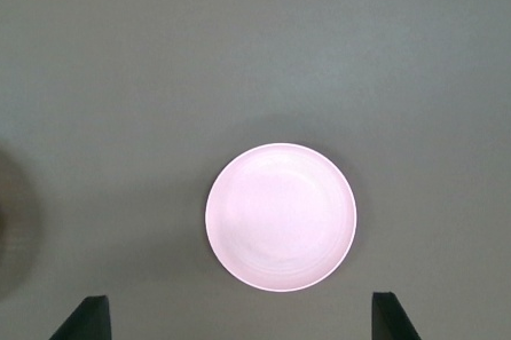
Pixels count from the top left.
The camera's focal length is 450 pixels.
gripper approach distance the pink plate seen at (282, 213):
42cm
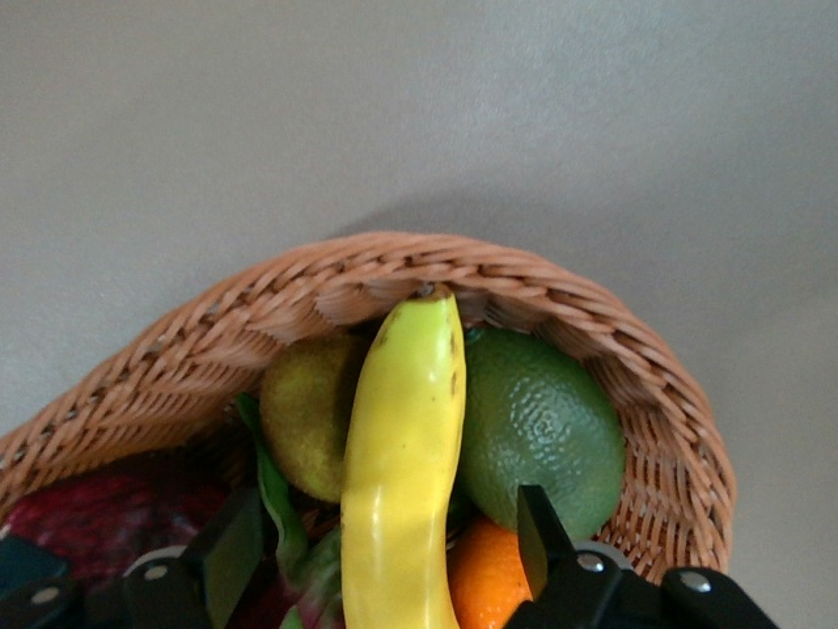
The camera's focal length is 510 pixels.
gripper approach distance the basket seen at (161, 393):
3cm
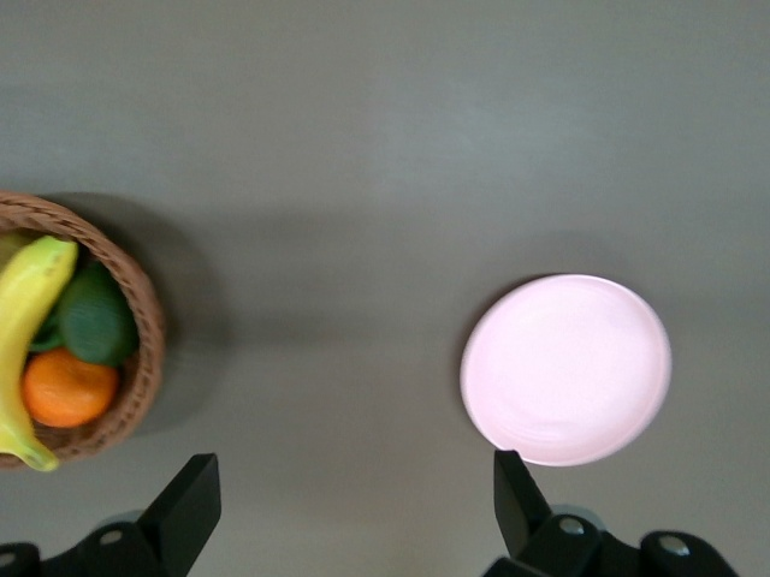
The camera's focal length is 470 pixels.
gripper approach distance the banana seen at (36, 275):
20cm
